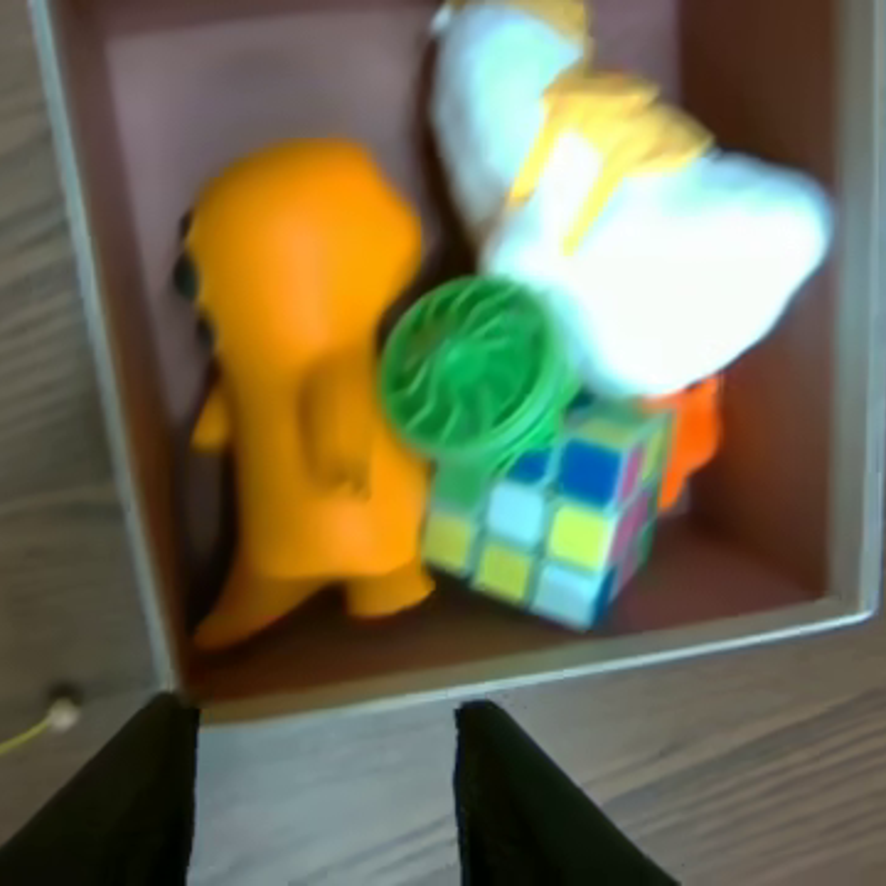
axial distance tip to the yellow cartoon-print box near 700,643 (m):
Not in the image.
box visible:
1.
